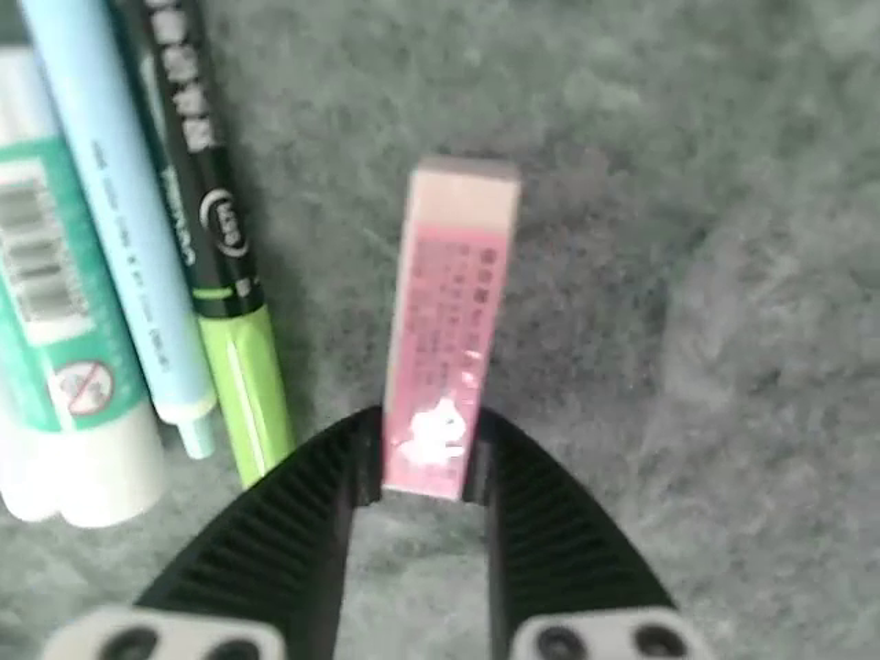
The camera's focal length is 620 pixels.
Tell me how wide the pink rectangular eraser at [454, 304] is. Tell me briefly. I'd estimate 18 mm.
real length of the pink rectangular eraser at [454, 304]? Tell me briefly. Approximately 64 mm.
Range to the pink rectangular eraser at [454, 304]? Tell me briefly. Somewhere near 106 mm.
